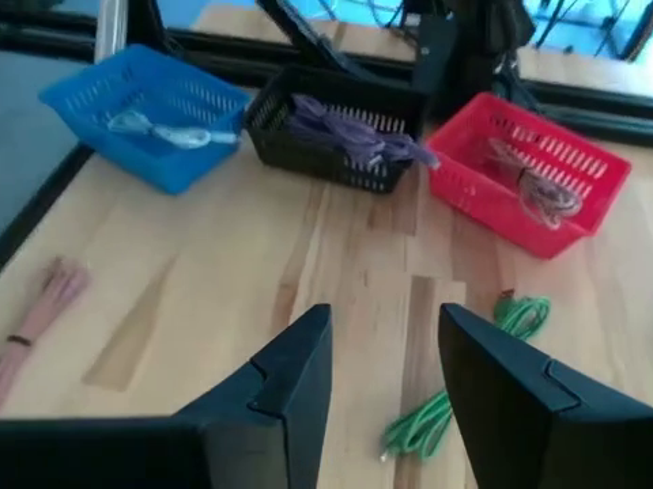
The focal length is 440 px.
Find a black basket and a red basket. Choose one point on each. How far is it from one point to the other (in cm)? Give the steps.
Black basket: pixel (391, 107), depth ≈ 45.0 cm
Red basket: pixel (472, 182), depth ≈ 37.1 cm
Offset across the image ≈ 10.7 cm
Depth offset = 45.0 - 37.1 = 7.9 cm
Total distance = √(offset across the image² + depth offset²) = √(10.7² + 7.9²) = 13.3 cm
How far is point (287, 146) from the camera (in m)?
0.391
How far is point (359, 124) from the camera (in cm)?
37.4
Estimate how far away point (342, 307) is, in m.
0.342
